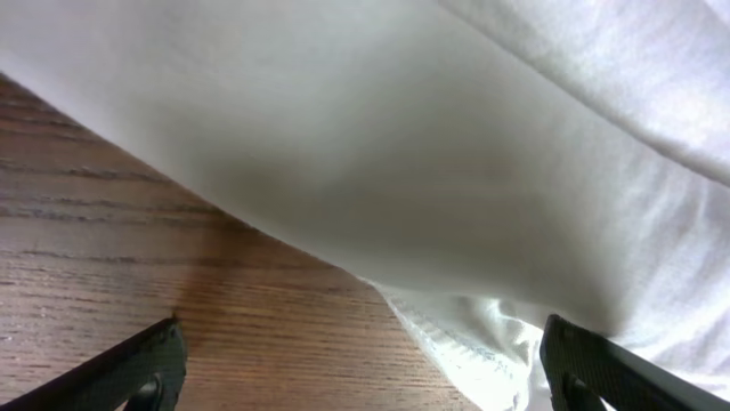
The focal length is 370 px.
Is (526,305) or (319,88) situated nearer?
(319,88)

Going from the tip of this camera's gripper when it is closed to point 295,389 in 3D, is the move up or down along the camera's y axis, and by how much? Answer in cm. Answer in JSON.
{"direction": "down", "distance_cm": 2.0}

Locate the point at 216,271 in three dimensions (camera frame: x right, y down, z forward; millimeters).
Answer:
(-38, 16, 93)

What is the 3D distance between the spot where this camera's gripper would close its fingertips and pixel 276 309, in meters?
0.024

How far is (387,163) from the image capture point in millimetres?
89

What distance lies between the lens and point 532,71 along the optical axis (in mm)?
88

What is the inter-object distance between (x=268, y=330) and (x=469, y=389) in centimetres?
6.3

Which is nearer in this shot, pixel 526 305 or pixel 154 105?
pixel 154 105

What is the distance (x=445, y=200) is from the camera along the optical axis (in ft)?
0.307

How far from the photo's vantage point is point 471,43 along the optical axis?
0.084 metres

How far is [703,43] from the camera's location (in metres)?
0.089

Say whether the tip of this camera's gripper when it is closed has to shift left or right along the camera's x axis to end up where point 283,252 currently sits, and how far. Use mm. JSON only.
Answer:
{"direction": "left", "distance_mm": 20}

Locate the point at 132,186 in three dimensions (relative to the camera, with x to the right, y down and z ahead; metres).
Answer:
(-0.054, -0.005, 0.085)

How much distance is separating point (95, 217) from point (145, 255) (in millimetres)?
14

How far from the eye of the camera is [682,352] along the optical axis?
0.113 meters

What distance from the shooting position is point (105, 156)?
3.23 inches

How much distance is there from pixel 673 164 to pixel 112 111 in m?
0.139

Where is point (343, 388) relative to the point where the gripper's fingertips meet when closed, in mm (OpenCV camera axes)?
(-6, 21, 15)

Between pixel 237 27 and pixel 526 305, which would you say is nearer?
pixel 237 27

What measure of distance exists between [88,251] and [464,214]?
0.093 meters

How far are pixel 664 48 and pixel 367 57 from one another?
7.2 cm

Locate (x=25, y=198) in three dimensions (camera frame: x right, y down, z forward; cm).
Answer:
(-7.7, -0.2, 8.3)

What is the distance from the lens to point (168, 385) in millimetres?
88

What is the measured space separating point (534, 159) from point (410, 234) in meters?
0.037

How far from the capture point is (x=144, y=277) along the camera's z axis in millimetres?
92
